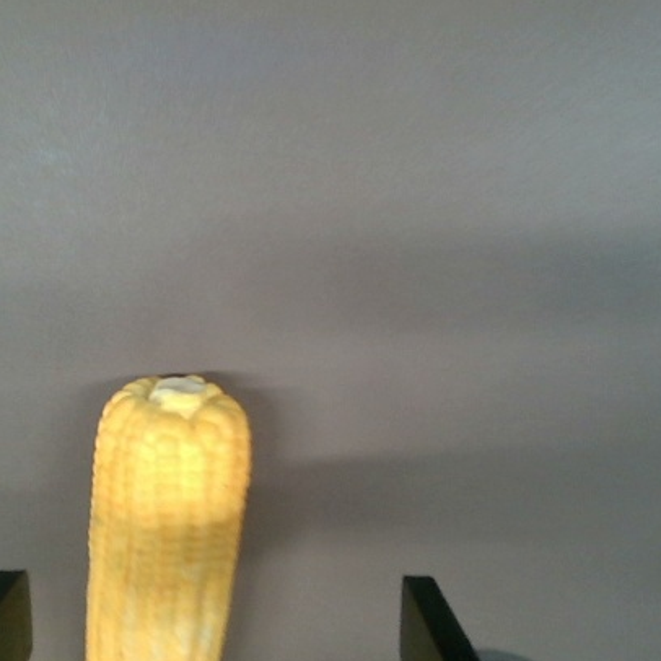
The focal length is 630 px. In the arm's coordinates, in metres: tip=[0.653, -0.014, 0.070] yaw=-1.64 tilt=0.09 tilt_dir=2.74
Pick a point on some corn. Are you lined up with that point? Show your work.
Corn: pixel (165, 554)
Going straight down, the gripper lands at: (230, 528)
Gap right in the image ≈ -0.020 m
Gap up in the image ≈ -0.005 m
Image right, in the arm's axes = (cos(yaw), sin(yaw)) = (cos(-1.64), sin(-1.64)) = (-0.069, -0.998)
Image up, in the arm's axes = (-sin(yaw), cos(yaw)) = (0.998, -0.069)
Move = gap right × image right + gap up × image up = -0.020 × (-0.069, -0.998) + (-0.005) × (0.998, -0.069) = (-0.004, 0.020) m
New position = tip + move = (0.653, -0.014) + (-0.004, 0.020) = (0.649, 0.006) m
Length of the move = √((-0.004)² + 0.020²) = 0.02040 m
Lined up (within 0.02 m)? 0.02040 ≥ 0.02, so no
